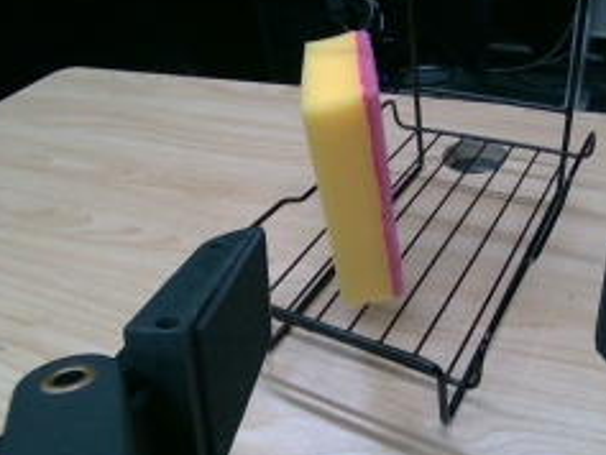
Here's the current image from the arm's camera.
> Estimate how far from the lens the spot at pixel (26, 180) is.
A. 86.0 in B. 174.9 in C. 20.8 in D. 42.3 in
C
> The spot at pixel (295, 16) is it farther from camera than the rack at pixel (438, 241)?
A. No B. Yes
B
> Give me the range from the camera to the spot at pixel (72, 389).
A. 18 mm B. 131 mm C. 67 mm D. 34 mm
C
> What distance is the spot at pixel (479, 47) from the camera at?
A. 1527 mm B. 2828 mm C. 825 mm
A
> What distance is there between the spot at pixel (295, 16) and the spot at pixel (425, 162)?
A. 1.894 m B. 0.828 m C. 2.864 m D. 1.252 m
D
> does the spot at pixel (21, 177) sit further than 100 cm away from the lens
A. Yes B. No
B
